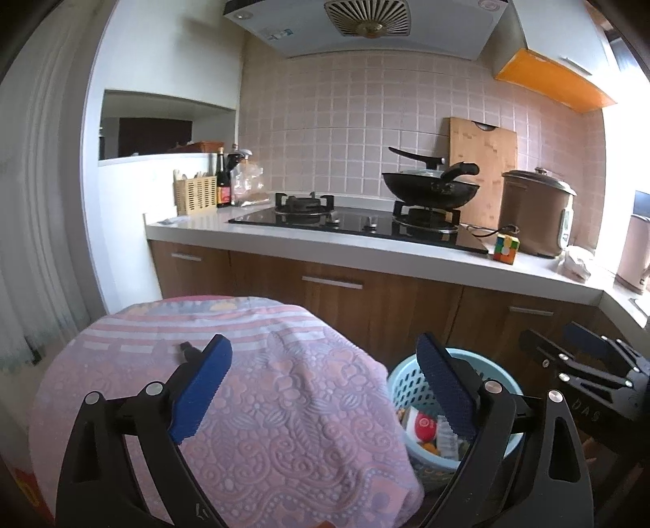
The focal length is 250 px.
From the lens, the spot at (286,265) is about 23.5 inches away.
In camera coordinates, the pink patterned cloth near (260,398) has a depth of 11.2 inches.
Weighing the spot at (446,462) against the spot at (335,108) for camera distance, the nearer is the spot at (446,462).
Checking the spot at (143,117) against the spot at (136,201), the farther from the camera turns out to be the spot at (143,117).
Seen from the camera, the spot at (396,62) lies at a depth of 30.4 inches.
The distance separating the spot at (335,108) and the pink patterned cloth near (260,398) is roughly 42.9 inches.
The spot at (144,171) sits 25.8 inches from the camera.
